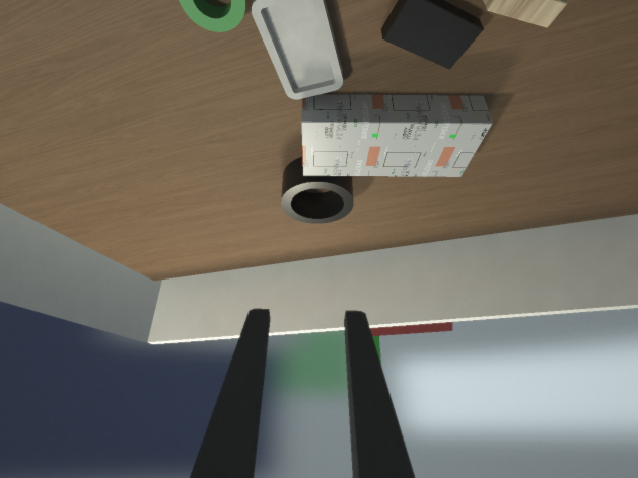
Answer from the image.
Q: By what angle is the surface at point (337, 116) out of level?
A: approximately 88 degrees
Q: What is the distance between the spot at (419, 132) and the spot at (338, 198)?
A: approximately 17.6 centimetres
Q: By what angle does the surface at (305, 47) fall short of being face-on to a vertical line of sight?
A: approximately 0 degrees
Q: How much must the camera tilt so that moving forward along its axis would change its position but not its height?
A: approximately 29 degrees
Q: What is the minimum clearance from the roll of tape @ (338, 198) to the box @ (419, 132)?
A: approximately 0.8 centimetres
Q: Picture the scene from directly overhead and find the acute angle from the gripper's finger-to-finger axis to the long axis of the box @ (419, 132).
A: approximately 1 degree
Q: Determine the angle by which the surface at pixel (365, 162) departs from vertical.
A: approximately 90 degrees
